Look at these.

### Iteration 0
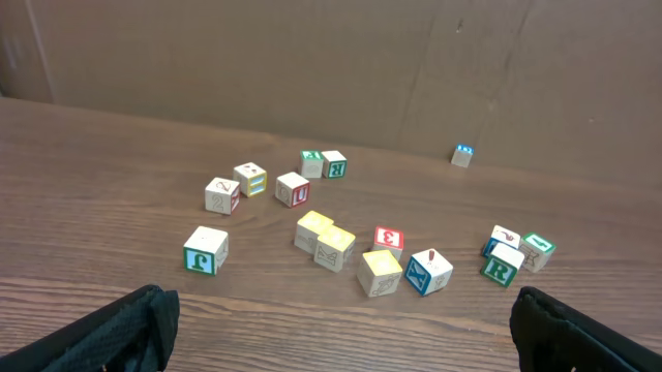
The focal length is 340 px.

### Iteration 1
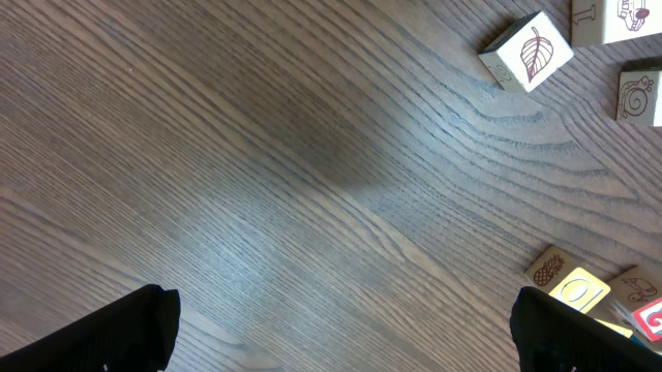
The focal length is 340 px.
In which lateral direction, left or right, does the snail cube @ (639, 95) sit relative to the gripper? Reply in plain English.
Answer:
It's right for the snail cube @ (639, 95).
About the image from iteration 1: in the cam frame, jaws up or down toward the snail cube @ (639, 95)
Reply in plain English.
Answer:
Head up to aim at the snail cube @ (639, 95).
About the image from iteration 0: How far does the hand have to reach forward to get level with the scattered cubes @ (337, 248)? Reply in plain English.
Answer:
That'd be 19.6 cm.
